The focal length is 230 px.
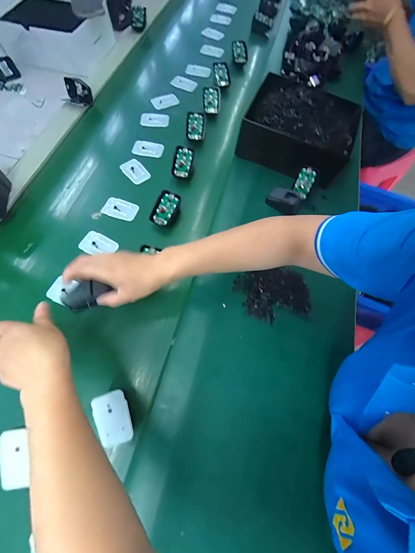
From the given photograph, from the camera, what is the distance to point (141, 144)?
543 millimetres

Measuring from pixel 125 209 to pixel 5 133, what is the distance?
0.371m

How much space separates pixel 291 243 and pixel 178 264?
0.518 feet

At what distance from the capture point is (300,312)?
0.405 metres

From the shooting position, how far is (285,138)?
0.456 metres

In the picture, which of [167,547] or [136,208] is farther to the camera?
[136,208]

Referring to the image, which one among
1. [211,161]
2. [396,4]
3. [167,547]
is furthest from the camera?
[396,4]

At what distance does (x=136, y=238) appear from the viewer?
1.493 feet

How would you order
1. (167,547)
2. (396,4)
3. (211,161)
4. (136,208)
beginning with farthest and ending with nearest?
(396,4) > (211,161) > (136,208) > (167,547)

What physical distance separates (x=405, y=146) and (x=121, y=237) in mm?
1018

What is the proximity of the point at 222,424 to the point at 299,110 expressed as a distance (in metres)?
0.638

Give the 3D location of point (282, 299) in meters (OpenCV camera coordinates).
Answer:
(0.134, 0.041, 0.413)

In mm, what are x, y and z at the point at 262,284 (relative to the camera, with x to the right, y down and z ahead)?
(100, 15, 419)

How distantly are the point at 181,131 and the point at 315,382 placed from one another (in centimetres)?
59.9

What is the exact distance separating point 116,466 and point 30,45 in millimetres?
936

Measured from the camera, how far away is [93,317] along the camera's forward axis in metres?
0.401

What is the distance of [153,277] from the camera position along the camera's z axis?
31.0 cm

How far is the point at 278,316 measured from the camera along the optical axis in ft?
1.315

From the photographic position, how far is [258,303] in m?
0.410

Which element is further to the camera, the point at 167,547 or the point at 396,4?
the point at 396,4

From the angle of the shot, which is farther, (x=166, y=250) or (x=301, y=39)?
(x=301, y=39)

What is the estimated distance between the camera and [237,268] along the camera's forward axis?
34.1 centimetres

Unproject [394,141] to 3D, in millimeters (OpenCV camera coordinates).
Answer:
(645, -466, 796)
